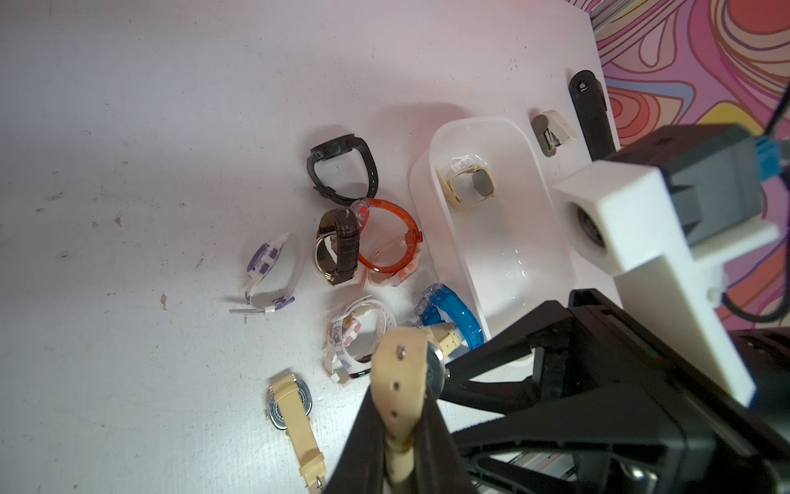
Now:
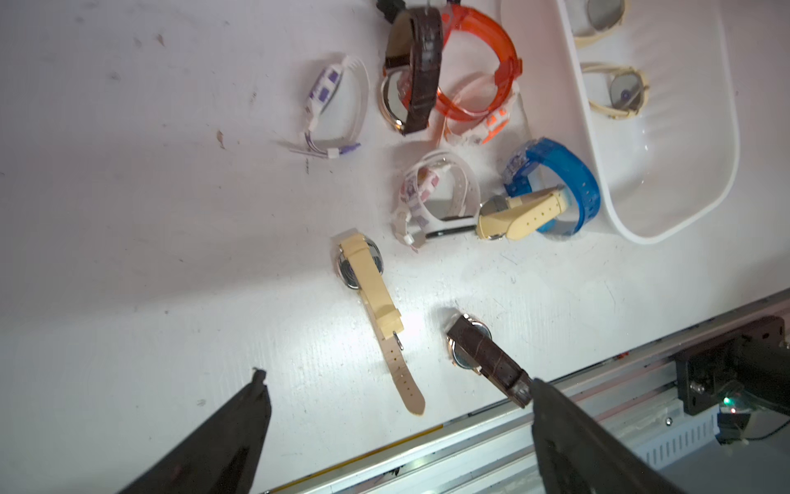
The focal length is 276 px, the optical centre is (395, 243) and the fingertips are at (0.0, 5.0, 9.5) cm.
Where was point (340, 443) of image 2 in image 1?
out of view
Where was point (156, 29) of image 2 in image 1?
[115, 212]
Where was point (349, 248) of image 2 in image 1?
[279, 393]
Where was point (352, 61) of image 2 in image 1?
[290, 236]
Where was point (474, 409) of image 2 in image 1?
out of view
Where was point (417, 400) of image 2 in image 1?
out of view
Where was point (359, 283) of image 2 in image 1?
[287, 426]
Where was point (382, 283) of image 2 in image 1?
[308, 425]
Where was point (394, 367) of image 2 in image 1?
out of view
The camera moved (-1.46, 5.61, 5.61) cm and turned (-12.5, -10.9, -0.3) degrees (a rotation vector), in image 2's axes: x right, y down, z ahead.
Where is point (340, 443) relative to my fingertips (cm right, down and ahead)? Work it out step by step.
In image 1: out of view, so can't triangulate
Estimated depth ~ 21.4 cm
Right of the camera ~ -4.3 cm
Down from the camera ~ 14.5 cm
Offset = (right, down, depth) - fingertips = (-4.3, 14.5, 21.4) - (0.0, 5.0, 9.5) = (-4.3, 9.5, 11.9) cm
Is that point where the fingertips would close? no
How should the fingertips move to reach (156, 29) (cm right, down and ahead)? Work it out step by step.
In image 1: (115, 212)
Lens distortion: small, but non-square pixels can throw off triangulation
Estimated depth ~ 17.1 cm
Right of the camera ~ -14.9 cm
Down from the camera ~ -12.4 cm
Offset = (right, down, depth) - fingertips = (-14.9, -12.4, 17.1) - (0.0, 5.0, 9.5) = (-14.9, -17.4, 7.6) cm
Is that point where the fingertips would close? no
